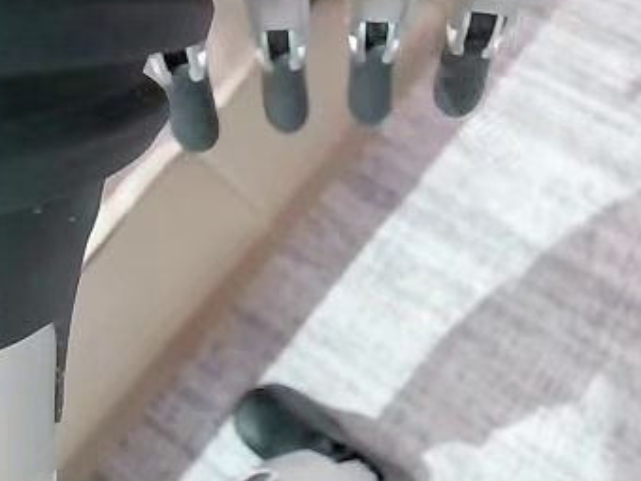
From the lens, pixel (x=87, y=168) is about 6.2cm away.
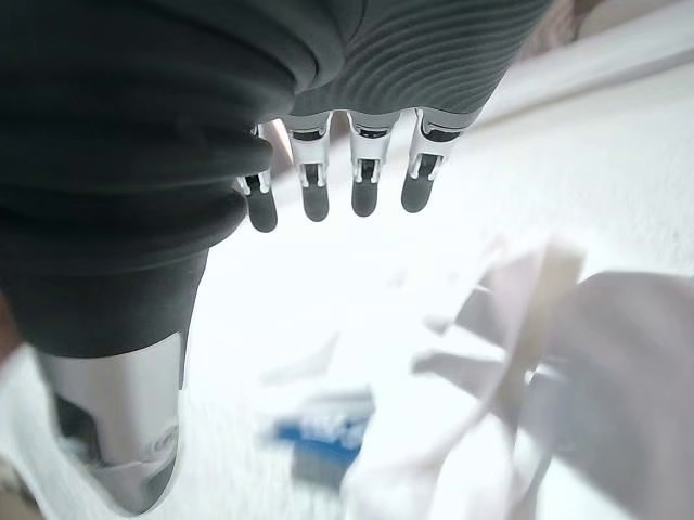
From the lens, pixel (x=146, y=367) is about 6.8cm away.
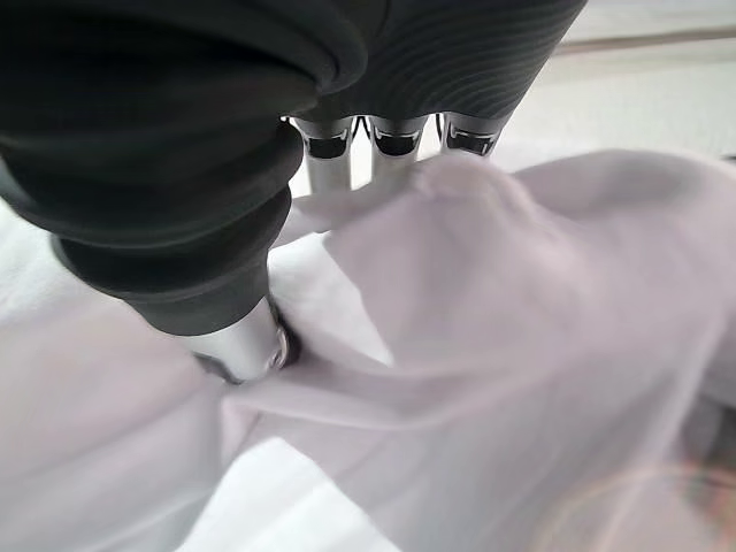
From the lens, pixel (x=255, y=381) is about 8.4cm away.
